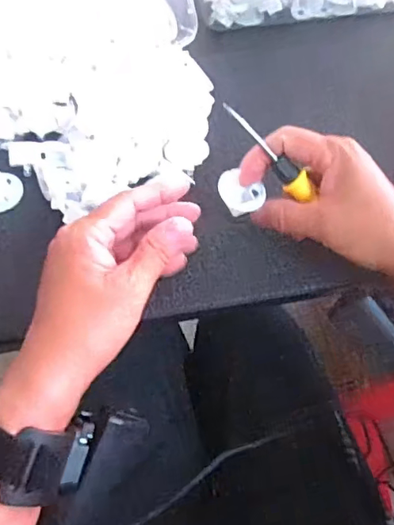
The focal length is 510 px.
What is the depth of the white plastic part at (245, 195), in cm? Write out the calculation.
Opposite edges: (218, 192), (266, 193)
Physical size ~ 3.4 cm
Size in the image = sqrt((266 - 218)**2 + (193 - 192)**2) = 48 px
Depth = focal length * physical size / size in the image = 510 * 3.4 / 48 = 36.1 cm
